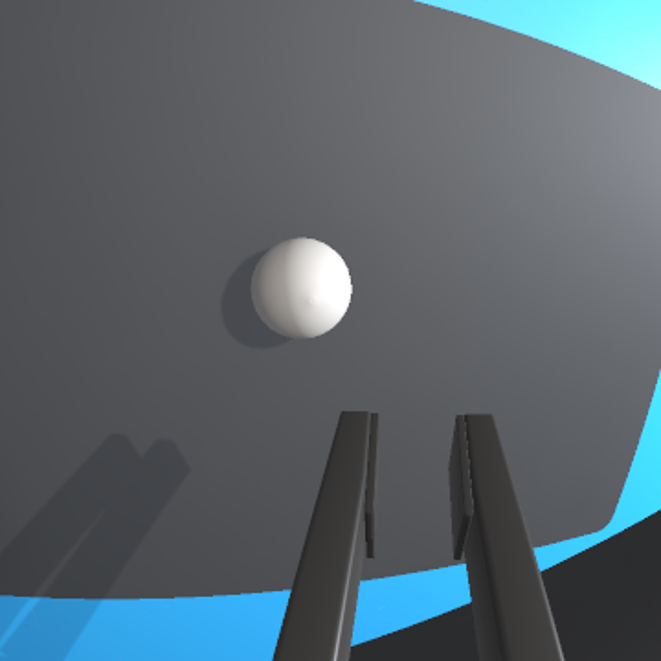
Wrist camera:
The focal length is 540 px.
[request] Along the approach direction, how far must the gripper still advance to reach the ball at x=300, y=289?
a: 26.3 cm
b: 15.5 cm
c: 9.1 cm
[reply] c
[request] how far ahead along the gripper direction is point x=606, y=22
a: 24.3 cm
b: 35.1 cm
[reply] a
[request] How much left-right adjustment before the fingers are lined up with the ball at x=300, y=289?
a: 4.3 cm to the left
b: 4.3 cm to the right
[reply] a
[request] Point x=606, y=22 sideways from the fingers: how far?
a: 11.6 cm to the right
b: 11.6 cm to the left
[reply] a
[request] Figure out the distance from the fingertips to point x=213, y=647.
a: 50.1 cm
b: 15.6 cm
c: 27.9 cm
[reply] c
